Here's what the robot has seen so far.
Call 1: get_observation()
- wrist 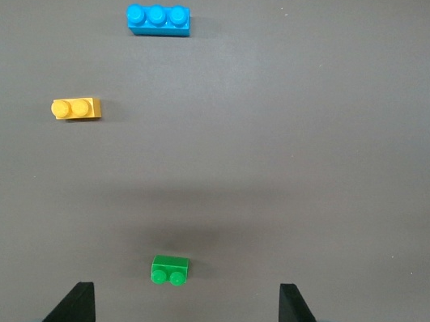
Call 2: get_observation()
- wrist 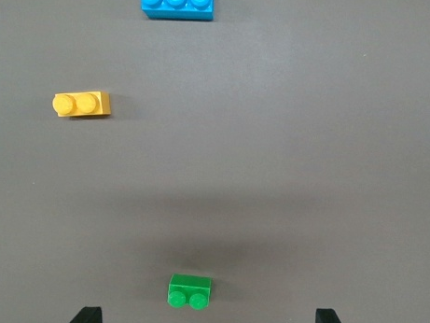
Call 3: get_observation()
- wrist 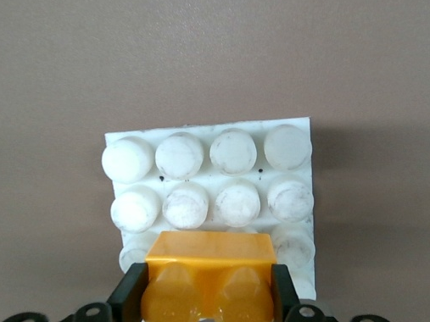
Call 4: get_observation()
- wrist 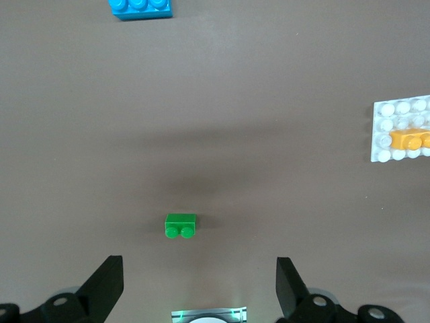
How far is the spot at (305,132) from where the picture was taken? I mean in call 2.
54.4 cm.
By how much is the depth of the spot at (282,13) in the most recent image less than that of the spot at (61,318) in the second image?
12.9 cm.
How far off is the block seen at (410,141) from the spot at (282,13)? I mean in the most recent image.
34.9 cm.
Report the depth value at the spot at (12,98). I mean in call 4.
48.7 cm.
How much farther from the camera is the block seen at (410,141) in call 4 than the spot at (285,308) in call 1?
35.8 cm.
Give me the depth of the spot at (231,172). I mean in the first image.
56.1 cm.
